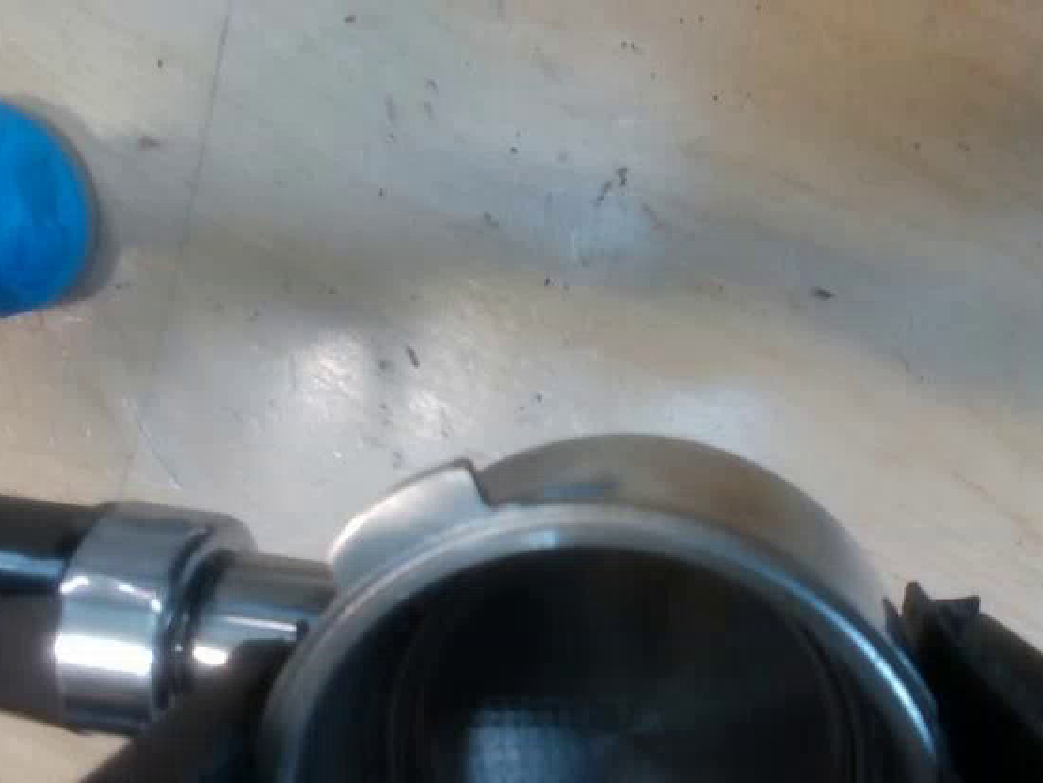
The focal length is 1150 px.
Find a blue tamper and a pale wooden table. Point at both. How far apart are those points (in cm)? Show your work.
Blue tamper: pixel (19, 207), depth ~ 25.6 cm
Pale wooden table: pixel (725, 226), depth ~ 25.9 cm
Gap in the image plane ~ 15.6 cm
Depth gap = 25.9 - 25.6 = 0.3 cm
Distance = sqrt(gap in the image plane**2 + depth gap**2) = sqrt(15.6**2 + 0.3**2) = 15.6 cm
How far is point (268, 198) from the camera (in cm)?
26.9
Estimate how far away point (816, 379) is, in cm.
26.6
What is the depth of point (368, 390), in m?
0.28
